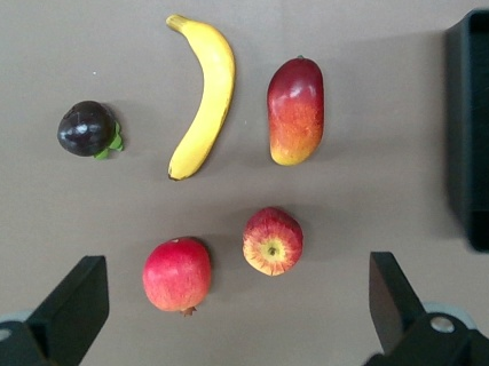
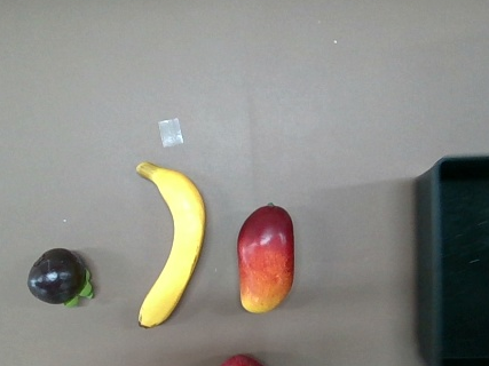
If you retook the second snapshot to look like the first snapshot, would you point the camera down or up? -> Down.
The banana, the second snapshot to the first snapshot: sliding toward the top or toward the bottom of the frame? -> Toward the top.
